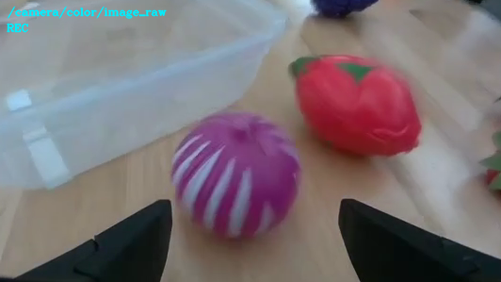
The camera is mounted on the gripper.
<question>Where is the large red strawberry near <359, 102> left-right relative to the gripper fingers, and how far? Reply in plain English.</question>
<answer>Compared with the fingertips, the large red strawberry near <359, 102> sits off to the side by 5.1 cm right.</answer>
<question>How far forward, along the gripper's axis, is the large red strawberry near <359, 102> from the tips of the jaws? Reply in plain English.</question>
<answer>The gripper's remaining advance to be level with the large red strawberry near <359, 102> is 4.8 cm.</answer>
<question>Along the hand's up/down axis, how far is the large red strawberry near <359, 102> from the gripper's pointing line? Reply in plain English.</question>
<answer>In the eye-in-hand camera, the up/down gap between the gripper's aim and the large red strawberry near <359, 102> is 3.3 cm up.</answer>
